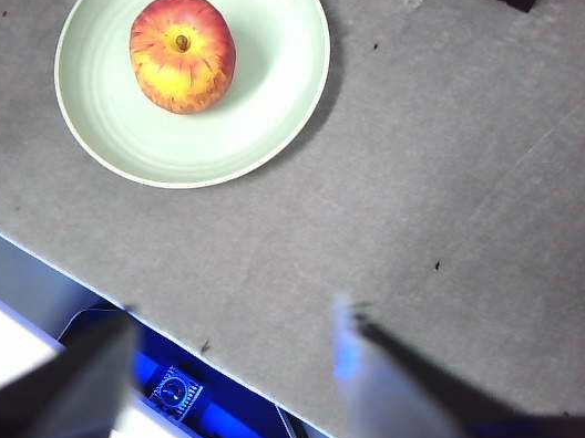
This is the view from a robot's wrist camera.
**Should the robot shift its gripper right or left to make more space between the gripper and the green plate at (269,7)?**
Left

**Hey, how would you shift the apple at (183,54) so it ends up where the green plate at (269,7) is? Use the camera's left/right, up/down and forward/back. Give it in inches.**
Right by 2.3 inches / up by 2.3 inches / forward by 2.7 inches

